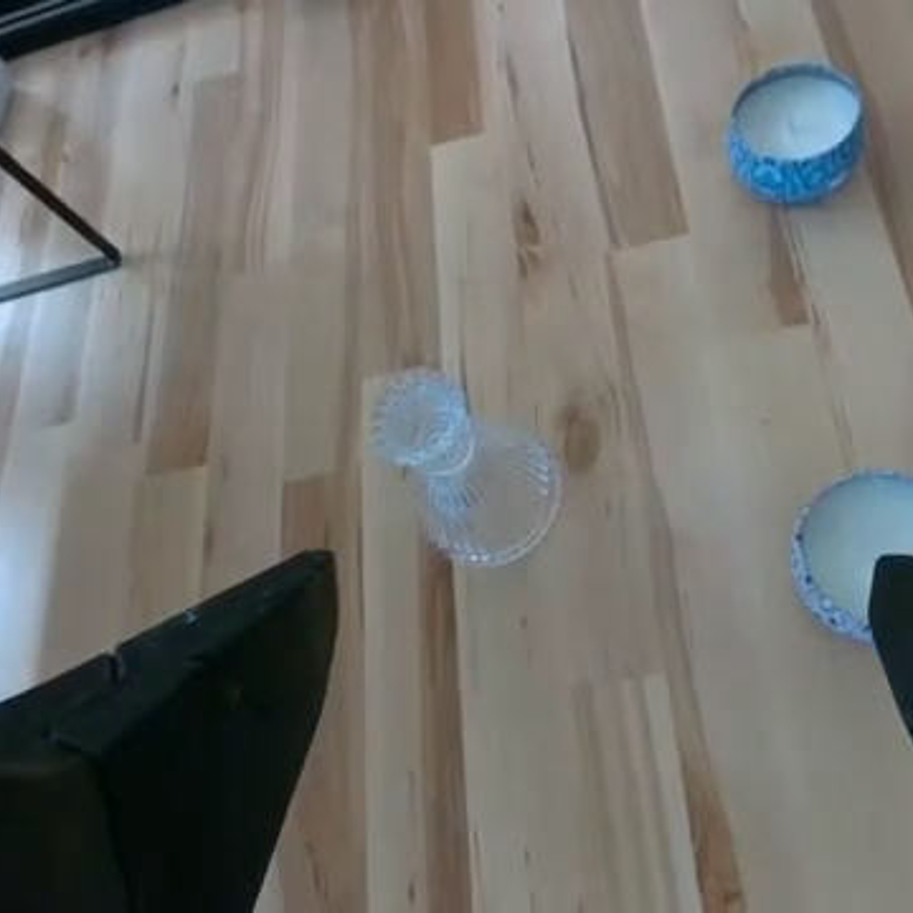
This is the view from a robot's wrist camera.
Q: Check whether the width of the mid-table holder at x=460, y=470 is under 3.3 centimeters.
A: no
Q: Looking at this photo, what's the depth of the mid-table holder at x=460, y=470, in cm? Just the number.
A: 32.6
